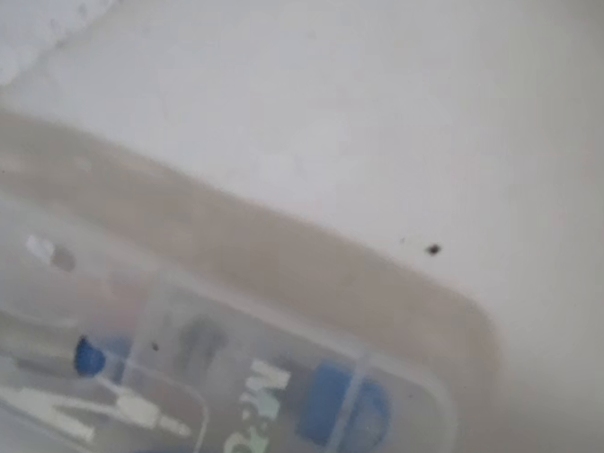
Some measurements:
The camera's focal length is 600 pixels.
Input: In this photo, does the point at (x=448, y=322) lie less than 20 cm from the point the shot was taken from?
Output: yep
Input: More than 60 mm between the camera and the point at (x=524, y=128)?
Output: yep
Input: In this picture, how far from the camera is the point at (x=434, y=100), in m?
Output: 0.107 m
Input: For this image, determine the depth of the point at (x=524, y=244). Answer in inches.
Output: 4.0 in
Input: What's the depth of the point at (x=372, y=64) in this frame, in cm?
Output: 10.9 cm
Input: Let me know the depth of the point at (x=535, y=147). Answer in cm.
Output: 10.3 cm
